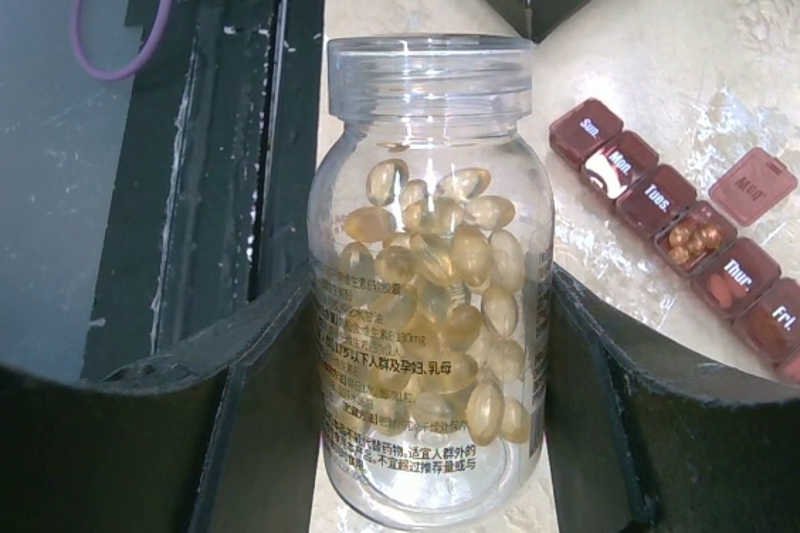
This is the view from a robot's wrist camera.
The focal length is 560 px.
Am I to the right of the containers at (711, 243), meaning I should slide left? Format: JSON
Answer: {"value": false}
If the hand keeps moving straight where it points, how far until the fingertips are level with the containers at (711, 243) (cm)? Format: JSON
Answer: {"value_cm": 9}
